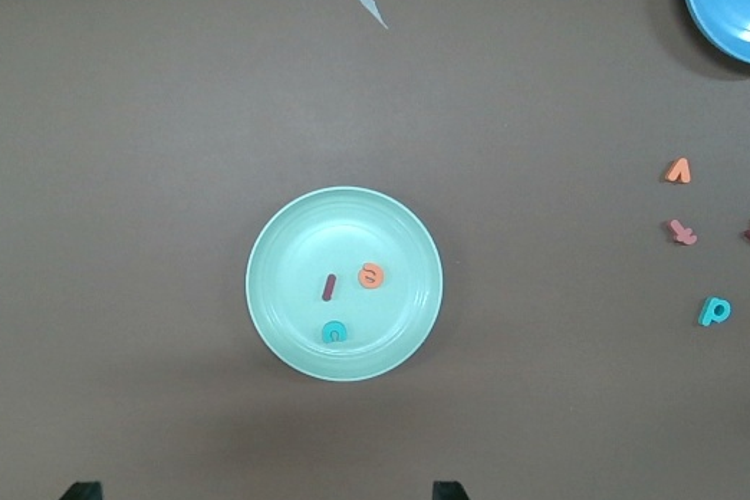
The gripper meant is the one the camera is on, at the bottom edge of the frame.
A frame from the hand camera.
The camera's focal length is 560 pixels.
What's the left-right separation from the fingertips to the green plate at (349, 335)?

Right: 57 mm.

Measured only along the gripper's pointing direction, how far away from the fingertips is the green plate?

Approx. 420 mm.

